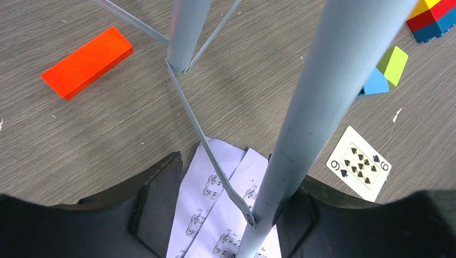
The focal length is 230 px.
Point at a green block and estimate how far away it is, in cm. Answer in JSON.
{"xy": [391, 64], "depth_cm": 29.3}
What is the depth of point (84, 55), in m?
0.20
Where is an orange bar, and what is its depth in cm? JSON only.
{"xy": [95, 58], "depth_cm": 20.5}
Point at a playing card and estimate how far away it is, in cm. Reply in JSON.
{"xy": [356, 163], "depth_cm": 29.4}
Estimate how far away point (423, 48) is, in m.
0.35
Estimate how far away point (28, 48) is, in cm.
20.2
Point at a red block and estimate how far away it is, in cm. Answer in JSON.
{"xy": [426, 18], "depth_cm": 32.1}
